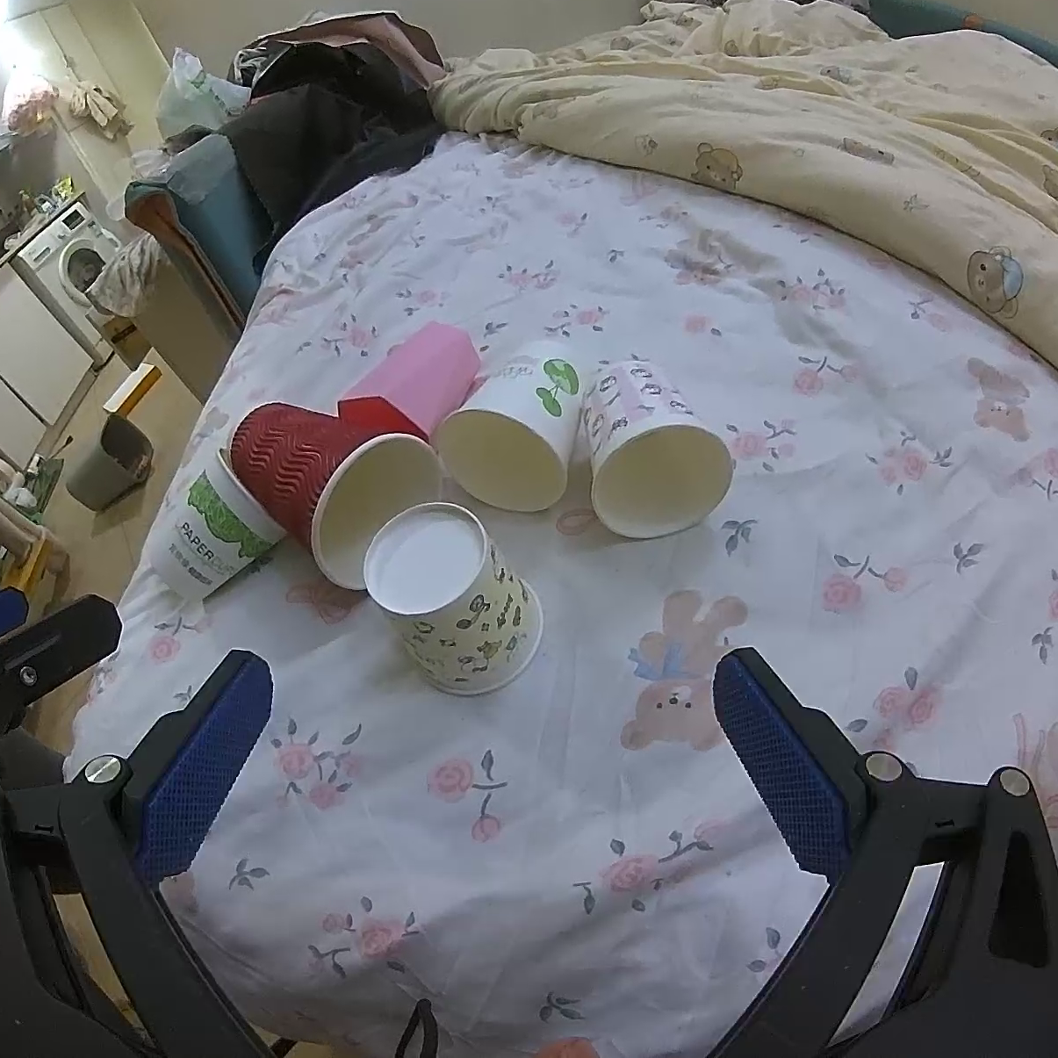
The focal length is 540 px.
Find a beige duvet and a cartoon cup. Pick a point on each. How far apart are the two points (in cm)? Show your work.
Beige duvet: pixel (828, 116), depth ≈ 36.6 cm
Cartoon cup: pixel (467, 620), depth ≈ 20.8 cm
Difference across the image ≈ 56.6 cm
Depth difference = 36.6 − 20.8 = 15.8 cm
Total distance = √(difference across the image² + depth difference²) = √(56.6² + 15.8²) = 58.8 cm
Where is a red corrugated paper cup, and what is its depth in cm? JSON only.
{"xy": [326, 477], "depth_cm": 24.7}
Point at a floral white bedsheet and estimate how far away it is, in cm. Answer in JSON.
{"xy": [940, 544], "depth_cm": 20.0}
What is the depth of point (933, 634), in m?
0.178
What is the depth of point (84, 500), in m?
1.289
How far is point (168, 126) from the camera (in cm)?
85.8
